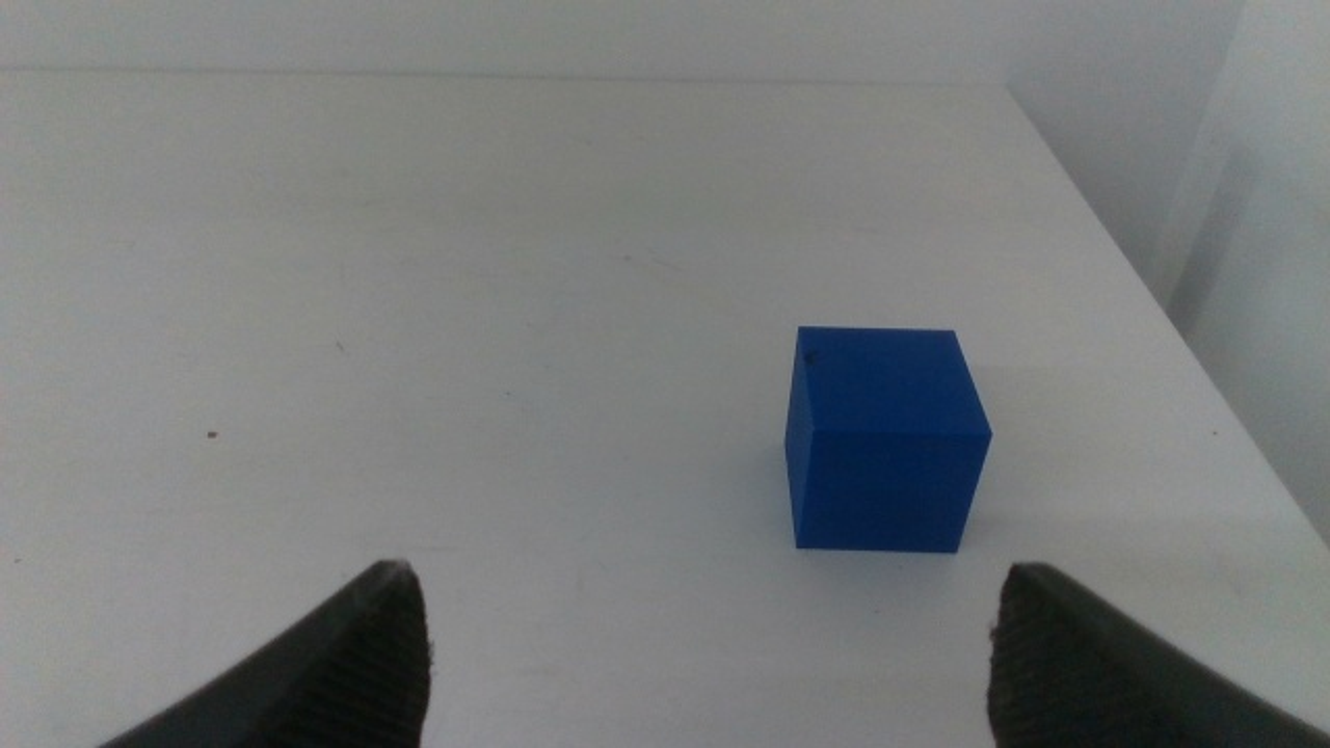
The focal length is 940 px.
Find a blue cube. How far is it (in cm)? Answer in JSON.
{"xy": [884, 441], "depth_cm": 27.2}
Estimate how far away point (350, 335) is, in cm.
38.6
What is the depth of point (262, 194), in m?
0.475
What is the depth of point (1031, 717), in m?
0.108
